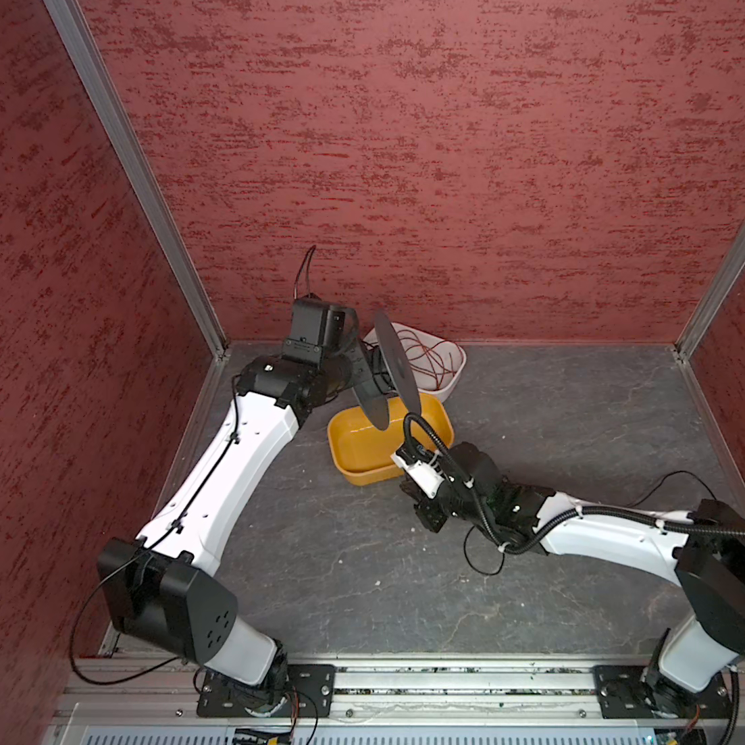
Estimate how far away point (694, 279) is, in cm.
112.0
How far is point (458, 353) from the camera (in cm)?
113.0
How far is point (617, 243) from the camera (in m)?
1.040
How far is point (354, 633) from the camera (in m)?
0.819
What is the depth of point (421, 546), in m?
0.914
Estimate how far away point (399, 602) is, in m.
0.850
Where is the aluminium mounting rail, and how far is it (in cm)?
(371, 694), 77.3 cm
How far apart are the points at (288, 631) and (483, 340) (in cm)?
79.5
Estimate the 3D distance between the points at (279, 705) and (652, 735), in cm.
56.3
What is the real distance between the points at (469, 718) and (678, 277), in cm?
98.1
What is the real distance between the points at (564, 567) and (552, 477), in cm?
18.9
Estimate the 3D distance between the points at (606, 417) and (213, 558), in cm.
88.2
